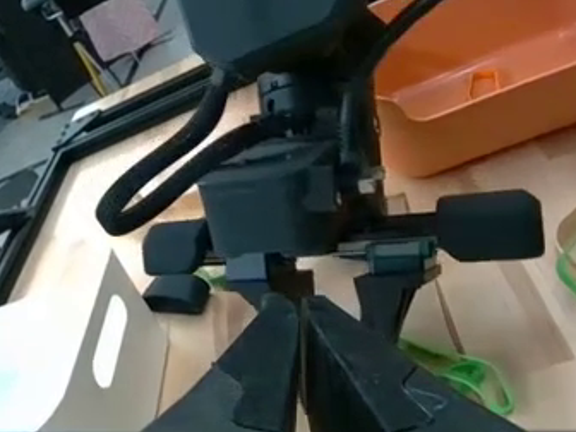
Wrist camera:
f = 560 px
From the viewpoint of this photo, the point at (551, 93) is 33.8cm away.
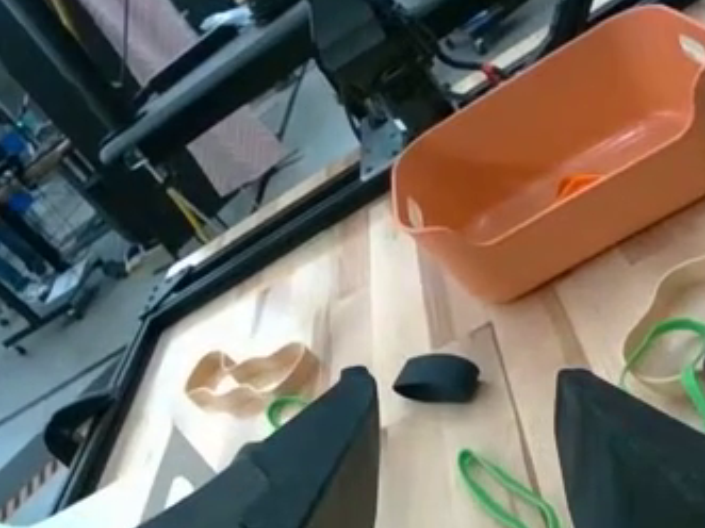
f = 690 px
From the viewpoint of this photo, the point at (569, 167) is 49.1cm away.
